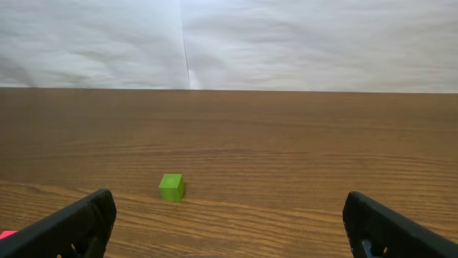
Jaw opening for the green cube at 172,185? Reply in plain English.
It's about 3.3 centimeters across.
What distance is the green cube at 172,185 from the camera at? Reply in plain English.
Its depth is about 32.3 centimeters.
